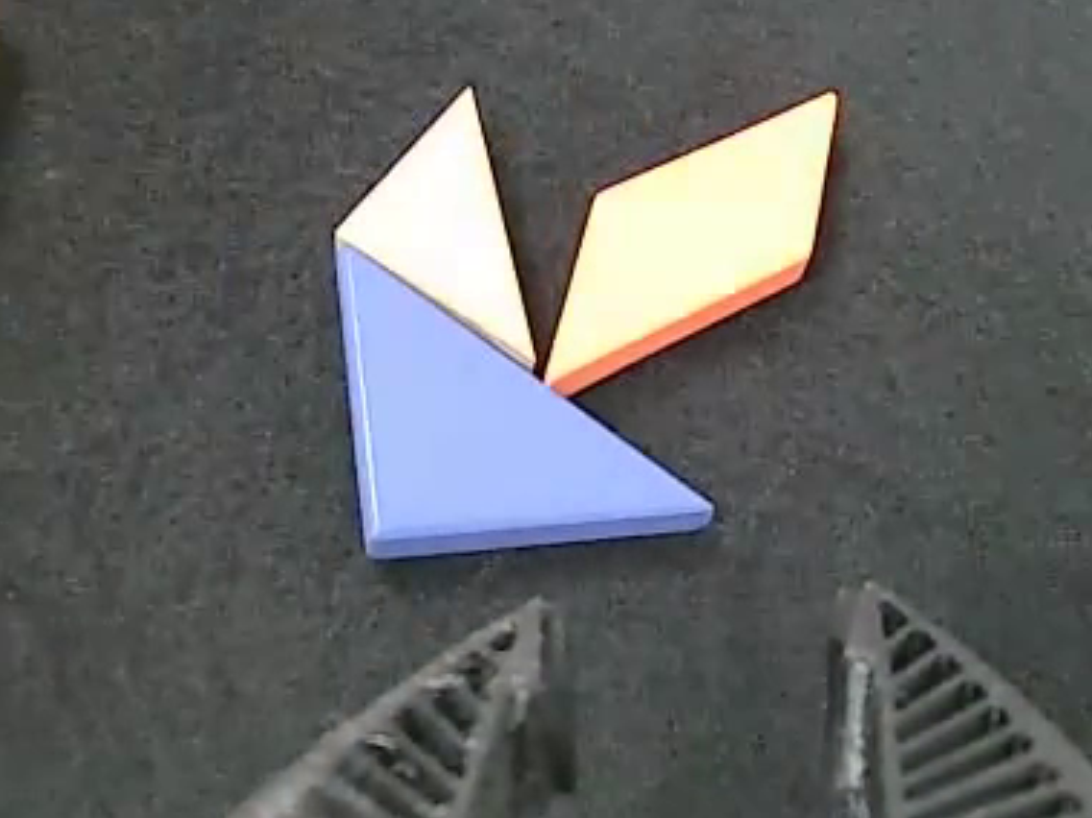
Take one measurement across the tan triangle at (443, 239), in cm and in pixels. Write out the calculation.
Real size ~ 2.1 cm
Edges: (369, 257), (504, 225)
Size in the image = sqrt((504 - 369)**2 + (257 - 225)**2) = 139 px
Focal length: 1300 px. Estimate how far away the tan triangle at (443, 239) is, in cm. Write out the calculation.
Distance = focal length * real size / size in the image = 1300 * 2.1 / 139 = 19.6 cm
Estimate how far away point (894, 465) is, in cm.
20.0
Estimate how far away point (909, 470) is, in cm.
20.0
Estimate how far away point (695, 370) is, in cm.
20.0
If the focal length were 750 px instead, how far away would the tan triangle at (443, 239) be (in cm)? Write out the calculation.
Distance = focal length * real size / size in the image = 750 * 2.1 / 139 = 11.3 cm
